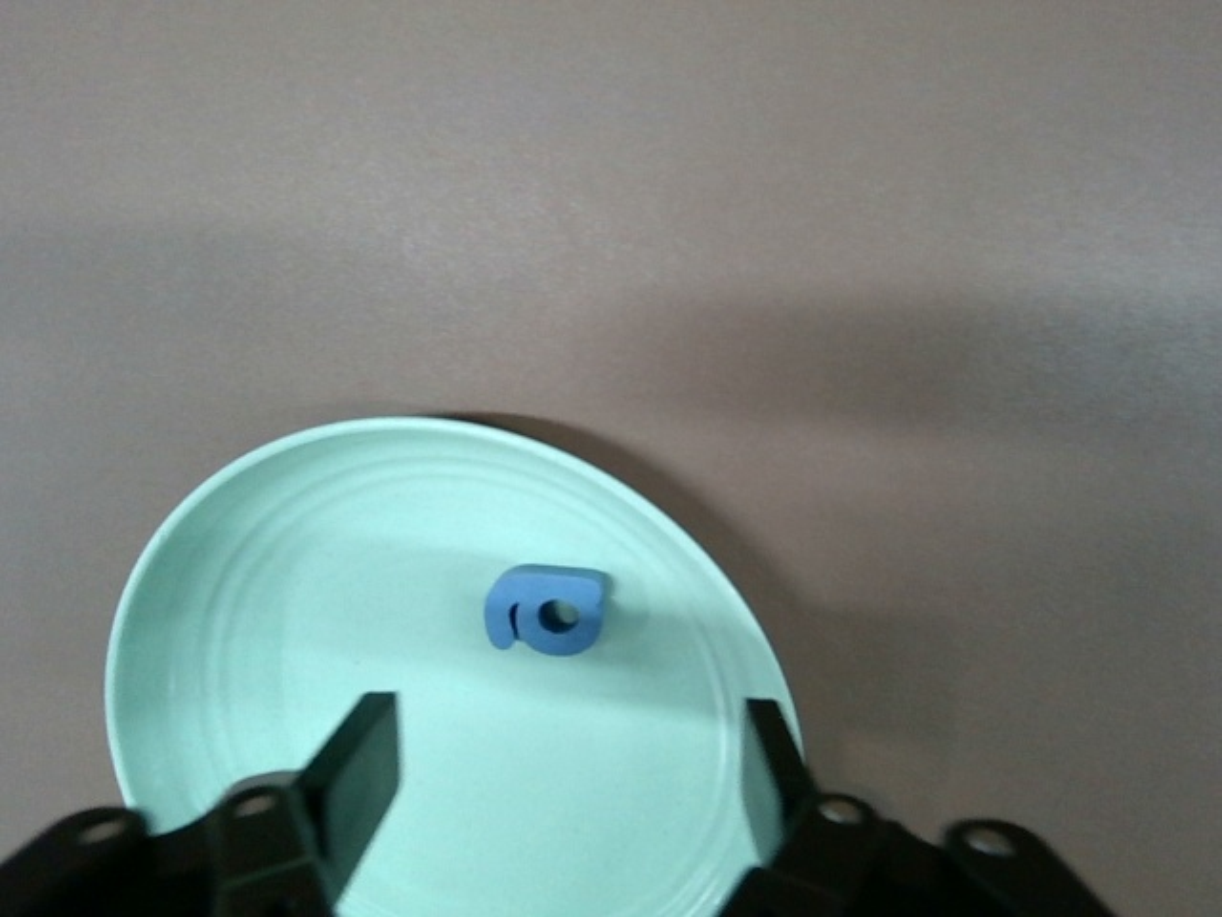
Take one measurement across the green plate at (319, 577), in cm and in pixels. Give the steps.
Real size ~ 18.6 cm
Edges: (107, 667), (778, 667)
Apparent size = 778 - 107 = 671 px
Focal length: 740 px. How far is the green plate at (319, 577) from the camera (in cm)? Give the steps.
Depth = focal length * real size / apparent size = 740 * 18.6 / 671 = 20.5 cm
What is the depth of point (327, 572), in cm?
21.6
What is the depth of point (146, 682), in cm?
21.7
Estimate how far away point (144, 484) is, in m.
0.226
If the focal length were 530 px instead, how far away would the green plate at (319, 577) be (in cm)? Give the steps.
Depth = focal length * real size / apparent size = 530 * 18.6 / 671 = 14.7 cm
